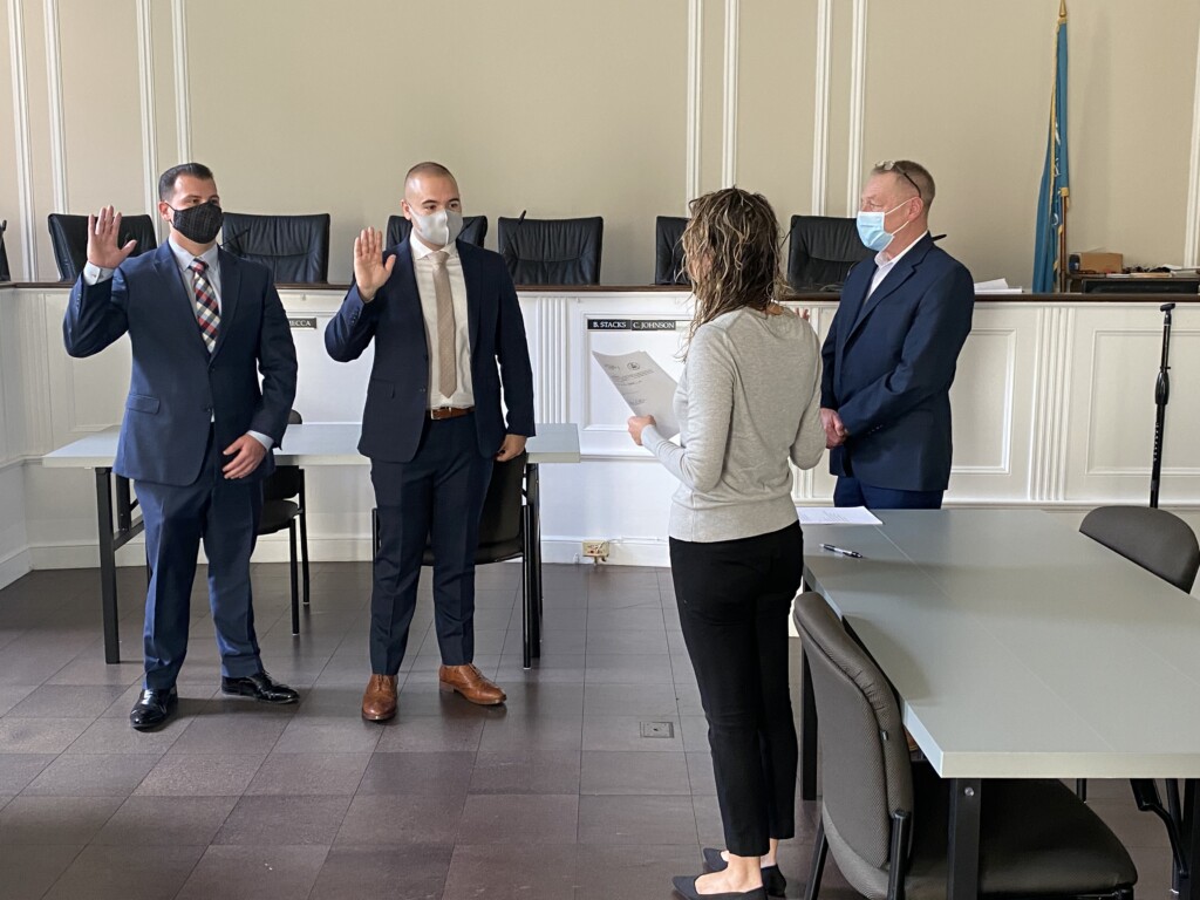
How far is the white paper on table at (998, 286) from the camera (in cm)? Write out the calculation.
Endpoints: (974, 289), (1021, 288)
Actual size ≈ 22.1 cm
Apparent size = sqrt((1021 - 974)^2 + (289 - 288)^2) = 47 px
Focal length ≈ 1210 px
Depth = focal length * actual size / apparent size = 1210 * 22.1 / 47 = 569.0 cm
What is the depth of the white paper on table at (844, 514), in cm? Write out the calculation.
Endpoints: (798, 516), (877, 517)
Actual size ≈ 22.2 cm
Apparent size = sqrt((877 - 798)^2 + (517 - 516)^2) = 79 px
Depth = focal length * actual size / apparent size = 1210 * 22.2 / 79 = 340.0 cm
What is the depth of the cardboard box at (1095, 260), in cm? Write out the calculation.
Endpoints: (1067, 262), (1124, 262)
Actual size ≈ 34.4 cm
Apparent size = 1124 - 1067 = 57 px
Depth = focal length * actual size / apparent size = 1210 * 34.4 / 57 = 730.2 cm
